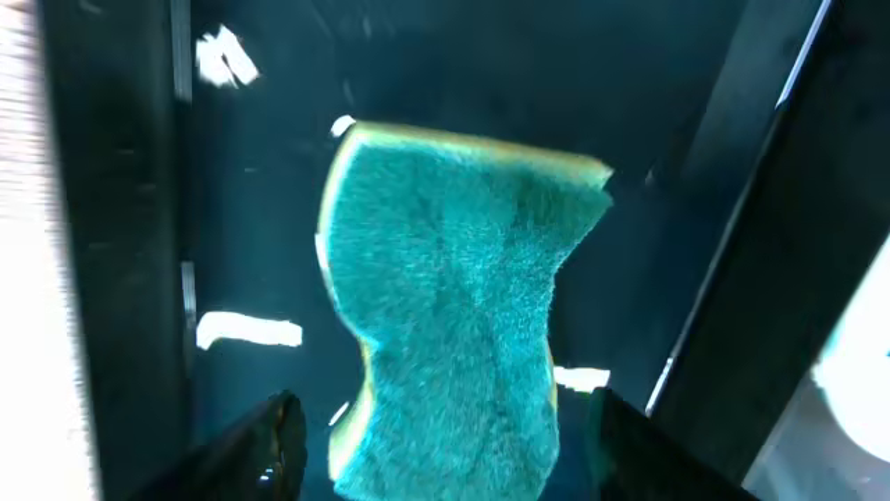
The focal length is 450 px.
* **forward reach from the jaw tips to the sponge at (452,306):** 2.7 centimeters.
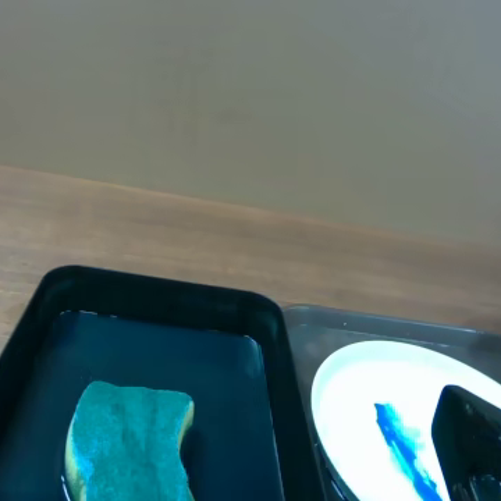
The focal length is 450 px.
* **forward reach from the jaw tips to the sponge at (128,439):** 10.1 centimeters.
